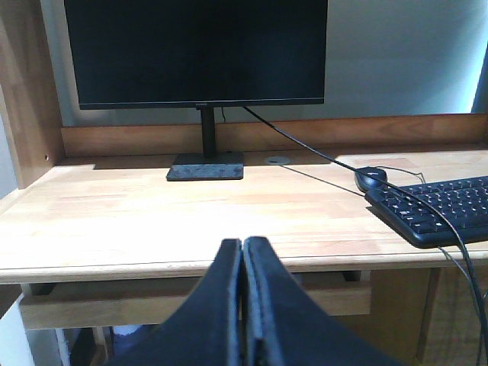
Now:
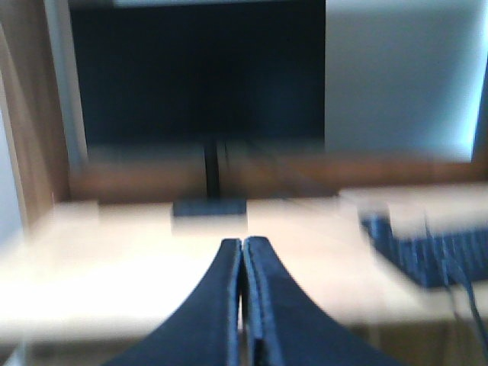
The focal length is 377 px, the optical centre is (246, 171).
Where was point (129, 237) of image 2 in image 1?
[126, 195]
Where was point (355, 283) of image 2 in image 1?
[350, 236]
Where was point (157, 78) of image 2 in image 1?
[150, 33]
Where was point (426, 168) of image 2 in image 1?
[424, 128]
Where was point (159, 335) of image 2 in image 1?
on the gripper
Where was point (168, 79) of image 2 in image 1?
[161, 33]
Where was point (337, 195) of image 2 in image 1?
[334, 154]
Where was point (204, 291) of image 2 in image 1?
on the gripper
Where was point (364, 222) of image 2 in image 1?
[360, 179]
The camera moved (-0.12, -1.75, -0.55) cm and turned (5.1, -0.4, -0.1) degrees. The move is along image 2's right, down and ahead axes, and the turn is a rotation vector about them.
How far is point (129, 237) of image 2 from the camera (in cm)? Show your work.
In image 1: (126, 195)
Lens distortion: small
Without the rotation = (126, 195) rotated by (-5.1, 0.4, 0.1) degrees = (128, 229)
Shift in y = 229 - 237 = -8 px, too small to triangulate
Depth by eye ≈ 77.5 cm
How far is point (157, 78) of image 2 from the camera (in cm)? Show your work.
In image 1: (150, 33)
Lens distortion: small
Without the rotation = (150, 33) rotated by (-5.1, 0.4, 0.1) degrees = (156, 70)
Shift in y = 70 - 78 = -8 px, too small to triangulate
Depth by eye ≈ 84.5 cm
